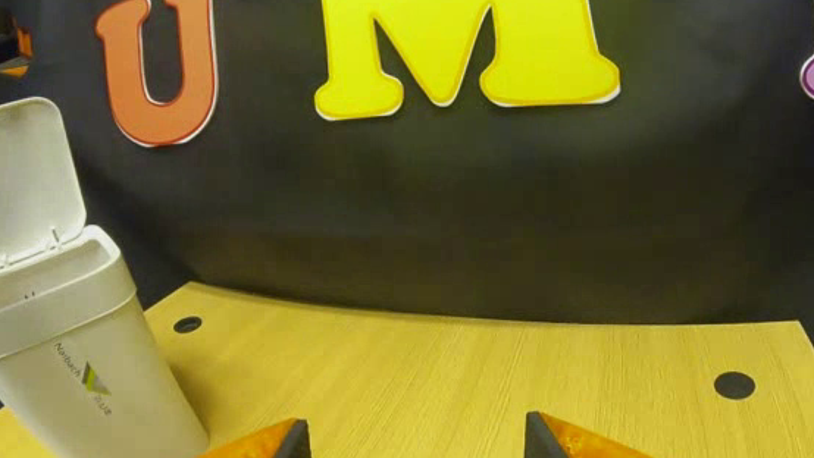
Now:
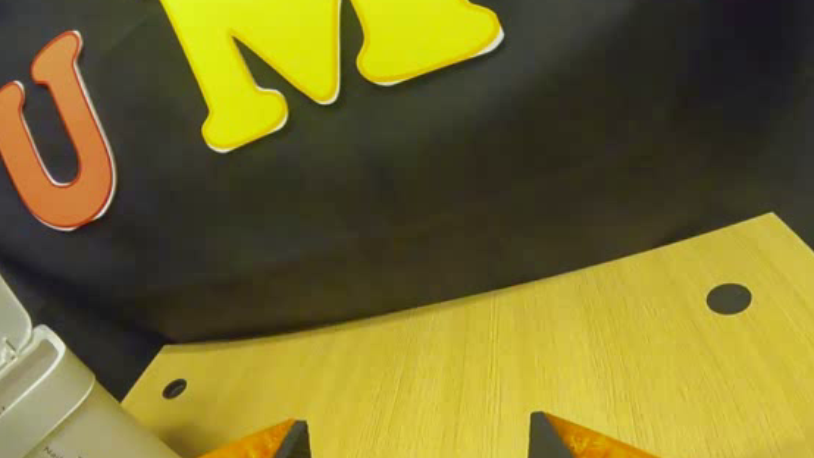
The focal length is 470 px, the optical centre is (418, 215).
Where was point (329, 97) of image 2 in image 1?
[445, 101]
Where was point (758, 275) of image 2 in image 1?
[767, 371]
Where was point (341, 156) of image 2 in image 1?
[436, 157]
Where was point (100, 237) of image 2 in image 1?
[174, 161]
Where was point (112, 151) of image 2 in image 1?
[218, 87]
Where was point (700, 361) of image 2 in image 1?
[691, 433]
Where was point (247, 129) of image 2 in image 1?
[358, 106]
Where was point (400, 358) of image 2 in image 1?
[415, 357]
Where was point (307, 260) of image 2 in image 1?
[365, 243]
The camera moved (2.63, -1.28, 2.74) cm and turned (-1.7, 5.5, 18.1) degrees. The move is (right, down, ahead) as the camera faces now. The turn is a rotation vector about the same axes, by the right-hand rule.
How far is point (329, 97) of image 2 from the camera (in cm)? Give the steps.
In image 1: (445, 101)
Lens distortion: too large to triangulate
Depth by eye ≈ 46.9 cm
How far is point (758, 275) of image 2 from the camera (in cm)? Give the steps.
In image 1: (767, 371)
Lens distortion: too large to triangulate
Depth by eye ≈ 45.8 cm
